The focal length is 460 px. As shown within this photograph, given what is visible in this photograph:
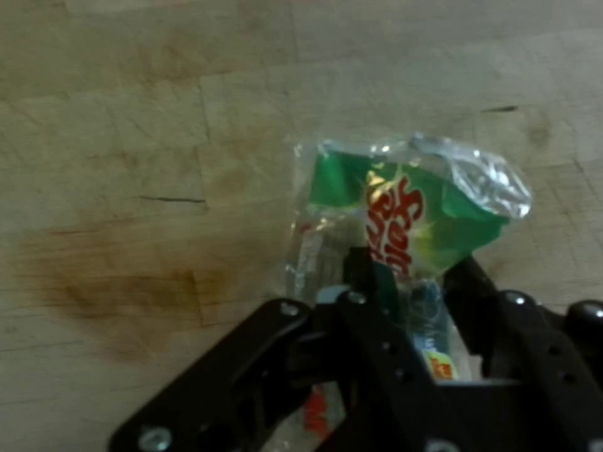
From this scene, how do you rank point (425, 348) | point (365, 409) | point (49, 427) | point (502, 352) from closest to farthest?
1. point (365, 409)
2. point (502, 352)
3. point (425, 348)
4. point (49, 427)

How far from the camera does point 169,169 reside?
169 millimetres

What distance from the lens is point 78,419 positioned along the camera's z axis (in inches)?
7.69

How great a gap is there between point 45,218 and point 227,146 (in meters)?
0.073

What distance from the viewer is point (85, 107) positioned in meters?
0.164

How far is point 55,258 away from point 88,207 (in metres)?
0.025

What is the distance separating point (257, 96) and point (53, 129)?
7.3cm

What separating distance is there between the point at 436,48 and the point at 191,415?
0.136 metres

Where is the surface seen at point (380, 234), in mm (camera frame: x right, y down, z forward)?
(25, 3, 146)

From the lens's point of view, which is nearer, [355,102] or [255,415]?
[255,415]

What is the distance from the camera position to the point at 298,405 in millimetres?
120

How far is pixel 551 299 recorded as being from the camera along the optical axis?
0.580 feet

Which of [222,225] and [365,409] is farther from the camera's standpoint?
[222,225]

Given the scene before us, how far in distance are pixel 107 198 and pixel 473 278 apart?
0.131 m

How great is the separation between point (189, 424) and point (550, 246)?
0.148 metres

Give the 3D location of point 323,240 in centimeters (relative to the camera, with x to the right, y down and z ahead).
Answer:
(0.8, 0.5, 16.0)

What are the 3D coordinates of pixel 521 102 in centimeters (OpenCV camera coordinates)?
(7.8, -4.4, 15.9)

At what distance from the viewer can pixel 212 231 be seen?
0.174 metres

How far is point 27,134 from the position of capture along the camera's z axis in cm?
16.7

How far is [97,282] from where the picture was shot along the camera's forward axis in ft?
0.591

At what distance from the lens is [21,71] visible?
0.532ft

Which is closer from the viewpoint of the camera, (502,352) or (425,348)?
(502,352)

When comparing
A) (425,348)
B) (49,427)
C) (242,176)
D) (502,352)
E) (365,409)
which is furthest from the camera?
(49,427)
